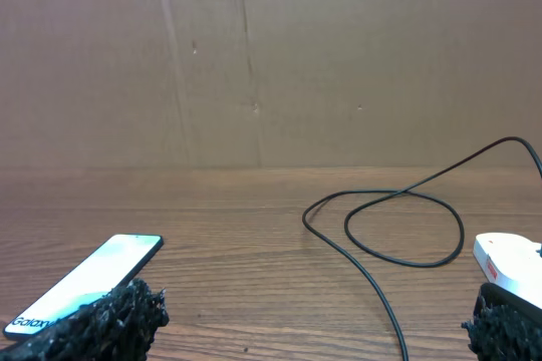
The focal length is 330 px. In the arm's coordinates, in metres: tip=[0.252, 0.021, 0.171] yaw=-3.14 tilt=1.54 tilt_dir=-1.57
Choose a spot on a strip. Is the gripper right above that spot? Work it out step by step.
Strip: pixel (531, 270)
Where the gripper would land: below the picture
Gap right in the picture: about 0.180 m
Gap up in the picture: about 0.149 m
Picture right, in the arm's axes = (cos(yaw), sin(yaw)) = (cos(-3.14), sin(-3.14)) = (-1.000, -0.002)
Picture up, in the arm's axes = (-sin(yaw), cos(yaw)) = (0.002, -1.000)
Move = gap right * picture right + gap up * picture up = 0.180 * (-1.000, -0.002) + 0.149 * (0.002, -1.000) = (-0.180, -0.149) m
Target = tip + move = (0.252, 0.021) + (-0.180, -0.149) = (0.072, -0.128) m
Length of the move = sqrt((-0.180)^2 + (-0.149)^2) = 0.234 m
Lined up (within 0.02 m)? 0.234 >= 0.02, so no
